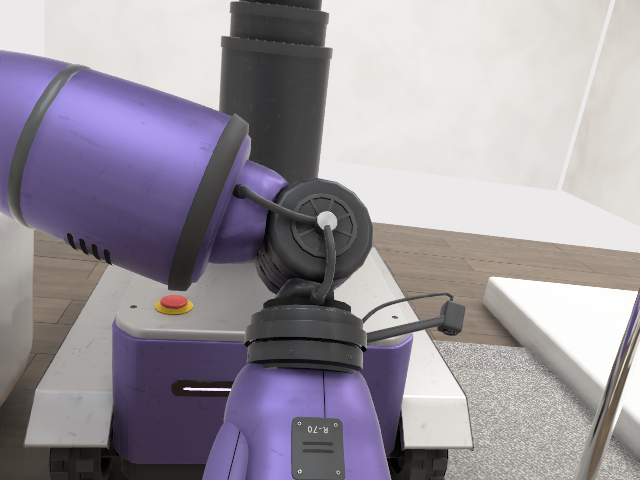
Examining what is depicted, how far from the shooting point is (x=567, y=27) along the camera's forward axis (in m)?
3.493

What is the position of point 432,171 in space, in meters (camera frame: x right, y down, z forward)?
(0.714, -0.435, 3.679)

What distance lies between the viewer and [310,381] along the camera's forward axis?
39.6 cm

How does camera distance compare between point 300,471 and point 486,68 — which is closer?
point 300,471

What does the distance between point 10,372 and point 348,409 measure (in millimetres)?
648

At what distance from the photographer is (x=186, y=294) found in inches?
30.06

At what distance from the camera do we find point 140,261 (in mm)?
406

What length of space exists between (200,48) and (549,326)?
261.0 centimetres

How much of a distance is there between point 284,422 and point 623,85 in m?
3.630

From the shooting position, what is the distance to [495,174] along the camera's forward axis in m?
3.738

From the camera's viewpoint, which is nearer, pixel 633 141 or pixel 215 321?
pixel 215 321

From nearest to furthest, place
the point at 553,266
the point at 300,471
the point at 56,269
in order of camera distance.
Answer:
the point at 300,471 < the point at 56,269 < the point at 553,266

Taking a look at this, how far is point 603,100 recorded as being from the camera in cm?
353.7

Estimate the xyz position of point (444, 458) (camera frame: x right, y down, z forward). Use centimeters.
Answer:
(16.9, 29.7, 78.7)

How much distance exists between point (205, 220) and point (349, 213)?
0.108 m

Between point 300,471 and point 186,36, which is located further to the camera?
point 186,36

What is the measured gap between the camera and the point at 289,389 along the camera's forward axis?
0.390 metres

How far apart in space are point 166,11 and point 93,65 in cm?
50.8

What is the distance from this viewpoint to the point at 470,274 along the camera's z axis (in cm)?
191.1

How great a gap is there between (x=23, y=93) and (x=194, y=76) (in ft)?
10.174

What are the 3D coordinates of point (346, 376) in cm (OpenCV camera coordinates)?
(1.9, 9.6, 40.9)

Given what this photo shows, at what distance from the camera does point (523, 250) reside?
7.525 ft

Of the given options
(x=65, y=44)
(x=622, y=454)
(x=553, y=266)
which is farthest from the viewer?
(x=65, y=44)
